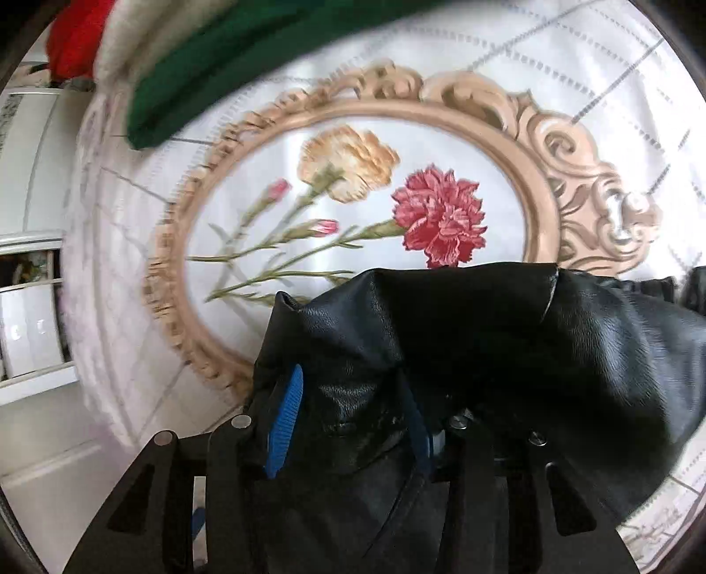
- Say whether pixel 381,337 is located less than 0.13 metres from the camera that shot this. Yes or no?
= yes
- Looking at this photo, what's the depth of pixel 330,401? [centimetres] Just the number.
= 11.3
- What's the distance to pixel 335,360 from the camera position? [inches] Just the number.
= 4.2
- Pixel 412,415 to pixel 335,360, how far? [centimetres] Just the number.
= 3.8
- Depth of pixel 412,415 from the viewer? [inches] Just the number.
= 3.3
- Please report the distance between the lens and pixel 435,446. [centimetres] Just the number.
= 6.7
